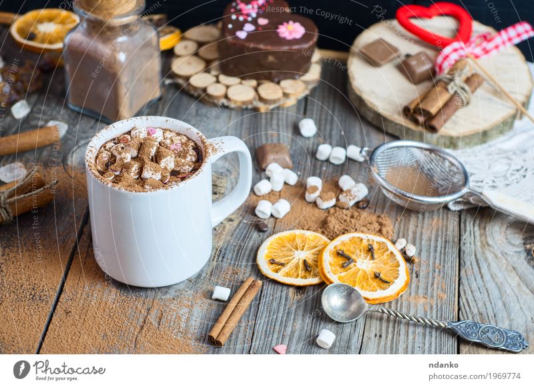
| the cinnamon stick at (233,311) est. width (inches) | 0.5 |
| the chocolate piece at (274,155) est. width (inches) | 1.2 |
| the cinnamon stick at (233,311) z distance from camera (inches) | 27.3 |
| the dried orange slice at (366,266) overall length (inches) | 2.5 |
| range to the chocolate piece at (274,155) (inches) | 31.6 |
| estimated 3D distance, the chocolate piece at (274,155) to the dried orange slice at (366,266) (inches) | 5.3 |
